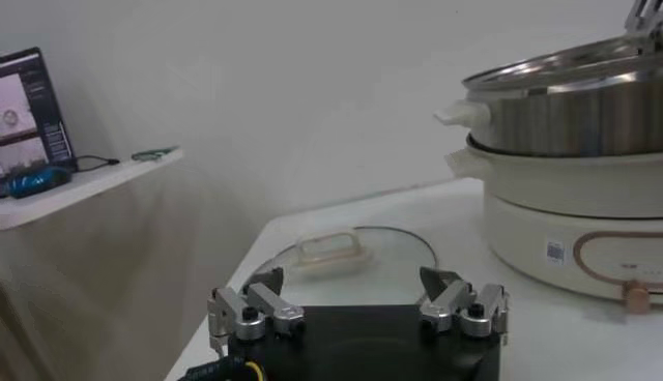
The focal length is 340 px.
Between the spot at column 614, row 221 and the spot at column 232, row 234, what's closest to the camera?
The spot at column 614, row 221.
How far into the scene is the spot at column 514, row 204, counting from the camera (cm)?
35.5cm.
How far is the spot at column 193, row 98 from where the picture was taken (cm)?
73.2cm.
Estimate depth: the spot at column 355, row 68. Give it in cm.
68.4cm.
